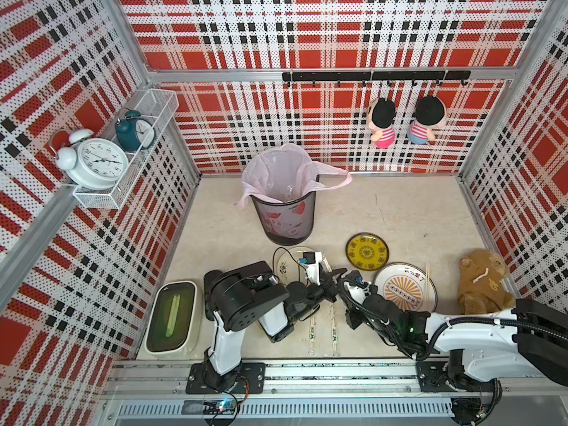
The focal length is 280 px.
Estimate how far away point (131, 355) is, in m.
0.836
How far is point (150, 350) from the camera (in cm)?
73.8
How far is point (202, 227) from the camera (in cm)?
107.6
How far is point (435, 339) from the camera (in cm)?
56.3
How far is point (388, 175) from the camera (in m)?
1.306
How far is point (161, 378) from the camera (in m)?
0.767
